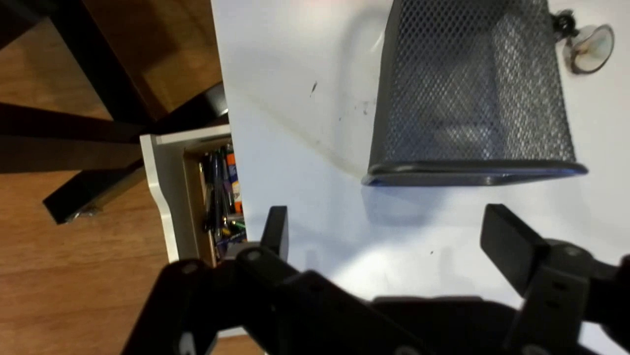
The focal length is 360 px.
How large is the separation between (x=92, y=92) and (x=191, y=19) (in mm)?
354

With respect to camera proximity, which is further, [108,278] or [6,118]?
[108,278]

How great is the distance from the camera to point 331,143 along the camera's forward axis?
0.846ft

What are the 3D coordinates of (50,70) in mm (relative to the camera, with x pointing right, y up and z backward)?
(-762, 313, -1032)

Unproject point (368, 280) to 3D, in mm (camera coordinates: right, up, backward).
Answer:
(38, -73, -264)

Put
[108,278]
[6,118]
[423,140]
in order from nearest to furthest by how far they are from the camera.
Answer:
1. [423,140]
2. [6,118]
3. [108,278]

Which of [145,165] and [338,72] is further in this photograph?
[145,165]

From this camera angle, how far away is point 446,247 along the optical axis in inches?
10.18

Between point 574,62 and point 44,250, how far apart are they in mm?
1337

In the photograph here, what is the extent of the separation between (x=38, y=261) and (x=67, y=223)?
15.0cm

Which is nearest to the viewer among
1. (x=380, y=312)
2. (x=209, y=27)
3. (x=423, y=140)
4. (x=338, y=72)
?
(x=380, y=312)

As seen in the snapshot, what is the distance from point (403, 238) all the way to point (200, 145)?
423 mm

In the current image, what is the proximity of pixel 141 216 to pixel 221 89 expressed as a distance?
1.553ft

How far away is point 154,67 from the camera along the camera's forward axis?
3.356 feet

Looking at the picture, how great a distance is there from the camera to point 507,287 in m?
0.258

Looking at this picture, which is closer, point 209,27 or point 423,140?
point 423,140

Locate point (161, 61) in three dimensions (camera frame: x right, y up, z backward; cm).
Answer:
(-44.0, 33.4, -102.1)

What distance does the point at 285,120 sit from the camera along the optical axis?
258 millimetres

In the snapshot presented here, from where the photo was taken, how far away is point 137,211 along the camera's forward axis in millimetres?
1065

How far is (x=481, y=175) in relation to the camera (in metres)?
0.150

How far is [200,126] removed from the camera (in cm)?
89.5

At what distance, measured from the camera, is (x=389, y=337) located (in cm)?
7.3

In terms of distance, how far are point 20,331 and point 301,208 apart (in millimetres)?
1307
